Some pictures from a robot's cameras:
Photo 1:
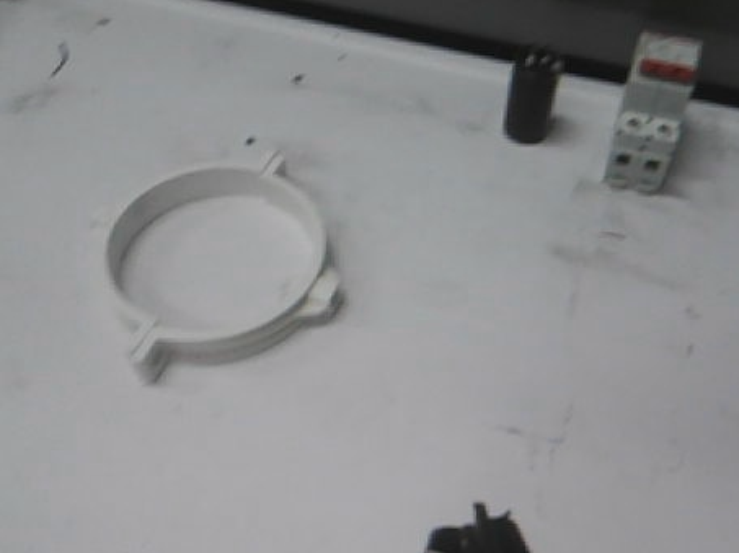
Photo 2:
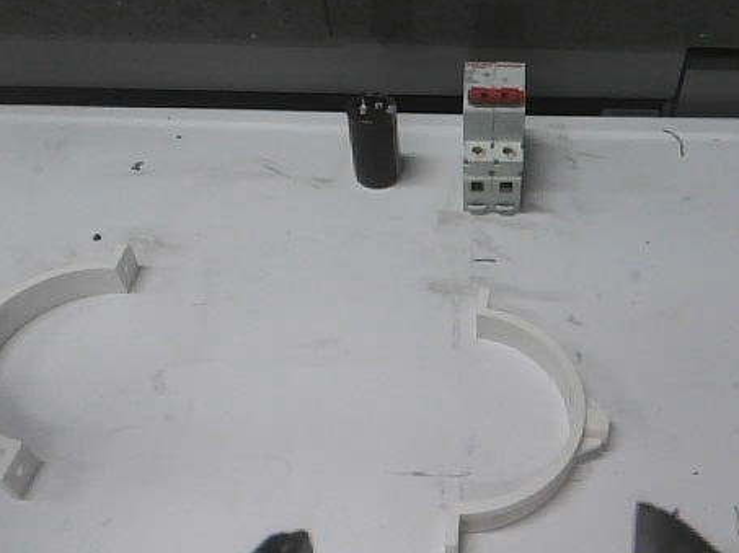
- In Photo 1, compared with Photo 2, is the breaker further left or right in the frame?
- right
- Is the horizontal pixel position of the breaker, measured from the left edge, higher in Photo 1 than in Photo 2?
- yes
